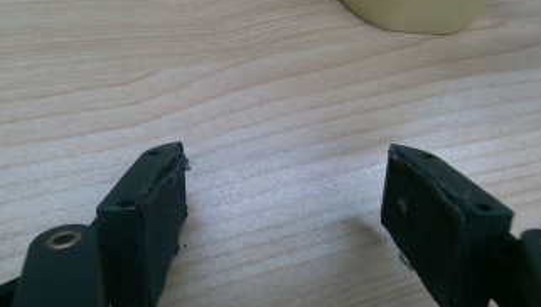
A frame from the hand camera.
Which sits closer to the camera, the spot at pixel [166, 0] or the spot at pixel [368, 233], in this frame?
The closer one is the spot at pixel [368, 233].
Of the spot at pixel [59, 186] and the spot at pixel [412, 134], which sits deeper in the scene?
Probably the spot at pixel [412, 134].
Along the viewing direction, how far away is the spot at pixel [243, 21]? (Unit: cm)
Maybe 15.2cm.
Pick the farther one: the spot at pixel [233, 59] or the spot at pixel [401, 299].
the spot at pixel [233, 59]
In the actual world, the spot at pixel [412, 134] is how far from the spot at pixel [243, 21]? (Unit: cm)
The distance is about 8.0cm.
